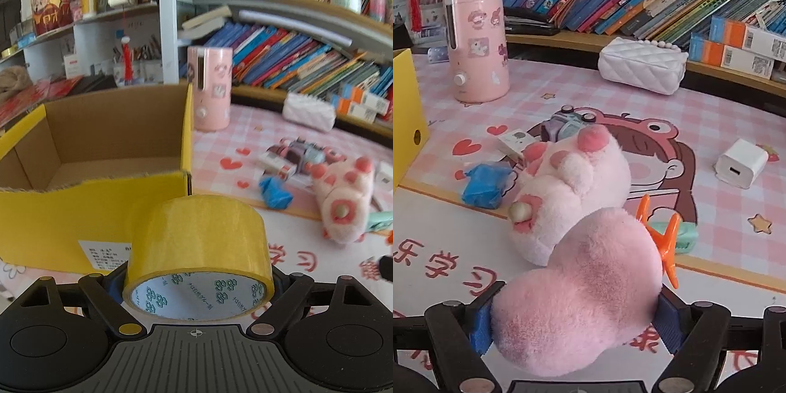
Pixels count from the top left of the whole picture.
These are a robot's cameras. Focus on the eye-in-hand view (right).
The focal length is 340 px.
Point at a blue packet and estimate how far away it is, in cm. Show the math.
Location: (483, 185)
Edge pixels: (468, 181), (505, 188)
Size in pixels = √((505 - 468)² + (188 - 181)²) = 38 px
True size ≈ 3.4 cm
Depth = focal length · true size / size in pixels = 340 · 3.4 / 38 = 30.4 cm
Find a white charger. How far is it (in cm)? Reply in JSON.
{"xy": [740, 169], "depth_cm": 31.5}
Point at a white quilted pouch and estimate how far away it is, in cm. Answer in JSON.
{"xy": [640, 65], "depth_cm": 44.1}
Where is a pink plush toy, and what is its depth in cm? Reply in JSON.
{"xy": [588, 292], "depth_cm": 11.0}
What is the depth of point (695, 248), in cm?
26.2
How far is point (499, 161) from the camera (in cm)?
31.9
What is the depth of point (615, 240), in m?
0.11
